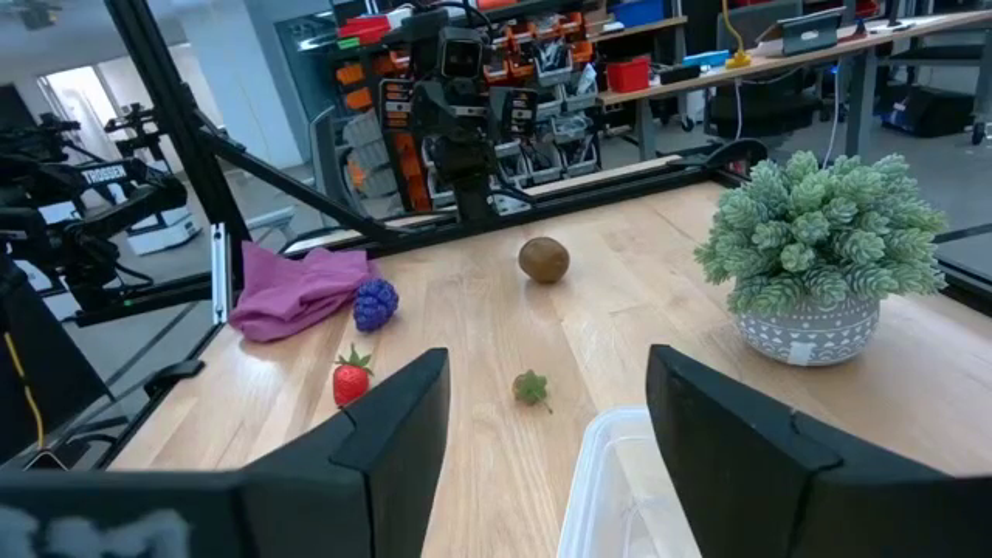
left or right: which way does the strawberry at (352, 372) go to reach the kiwi?
=> Right
Should the gripper go up or down in the frame to retreat from the strawberry at (352, 372)?
=> Up
With the kiwi as the fixed target, is the strawberry at (352, 372) moved down or up in the image?
=> Up
